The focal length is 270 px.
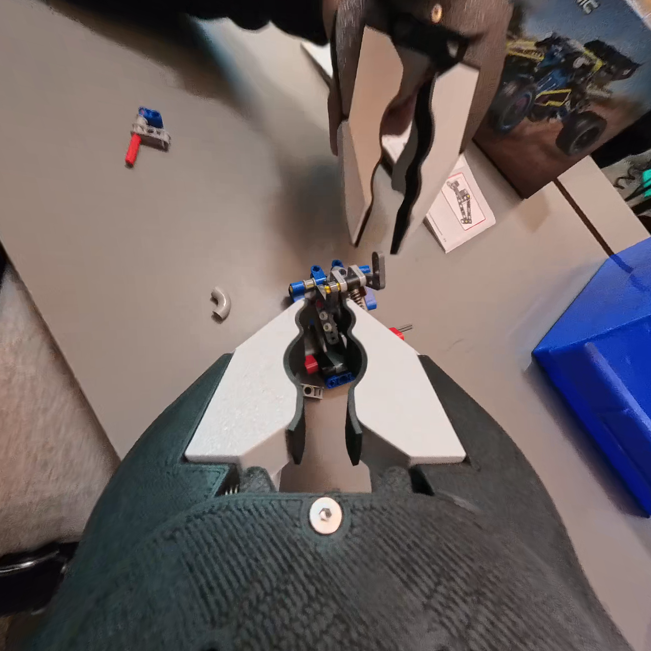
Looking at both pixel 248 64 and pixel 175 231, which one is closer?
pixel 175 231

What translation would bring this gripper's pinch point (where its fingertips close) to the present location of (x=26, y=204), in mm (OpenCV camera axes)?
(-170, -54, 3)

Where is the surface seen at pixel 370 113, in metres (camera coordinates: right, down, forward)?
(0.024, -0.114, 0.146)

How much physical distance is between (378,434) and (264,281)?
150mm

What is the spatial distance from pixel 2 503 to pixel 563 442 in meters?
0.421

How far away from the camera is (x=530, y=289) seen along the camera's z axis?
0.986 feet

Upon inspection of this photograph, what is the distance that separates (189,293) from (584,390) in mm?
320

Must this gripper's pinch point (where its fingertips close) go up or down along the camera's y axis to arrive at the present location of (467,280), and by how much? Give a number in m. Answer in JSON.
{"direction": "up", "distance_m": 0.030}

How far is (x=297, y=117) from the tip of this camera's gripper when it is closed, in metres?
0.208

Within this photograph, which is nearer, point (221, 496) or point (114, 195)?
point (221, 496)

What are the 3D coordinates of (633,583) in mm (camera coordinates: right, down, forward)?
(253, 211, 224)

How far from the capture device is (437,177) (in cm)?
16.2

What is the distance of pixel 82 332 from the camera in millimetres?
147

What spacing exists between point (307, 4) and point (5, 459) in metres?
0.356

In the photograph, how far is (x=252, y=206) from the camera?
0.683 ft

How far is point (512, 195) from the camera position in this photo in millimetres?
347

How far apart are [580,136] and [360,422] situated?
0.402 metres

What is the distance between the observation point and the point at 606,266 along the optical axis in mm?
355

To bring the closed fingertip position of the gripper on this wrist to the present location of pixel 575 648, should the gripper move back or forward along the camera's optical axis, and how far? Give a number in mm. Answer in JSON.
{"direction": "back", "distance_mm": 116}

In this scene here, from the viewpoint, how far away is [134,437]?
142 mm

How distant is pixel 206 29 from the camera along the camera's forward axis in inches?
9.69

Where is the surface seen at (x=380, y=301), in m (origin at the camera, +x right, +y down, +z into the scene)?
(0.045, -0.020, 0.224)

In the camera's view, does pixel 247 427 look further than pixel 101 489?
No

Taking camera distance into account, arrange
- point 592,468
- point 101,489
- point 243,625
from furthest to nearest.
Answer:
point 592,468, point 101,489, point 243,625

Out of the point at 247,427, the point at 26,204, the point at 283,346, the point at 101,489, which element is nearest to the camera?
the point at 247,427

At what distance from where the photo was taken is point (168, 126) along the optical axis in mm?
203

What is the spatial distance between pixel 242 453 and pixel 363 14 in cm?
19.9
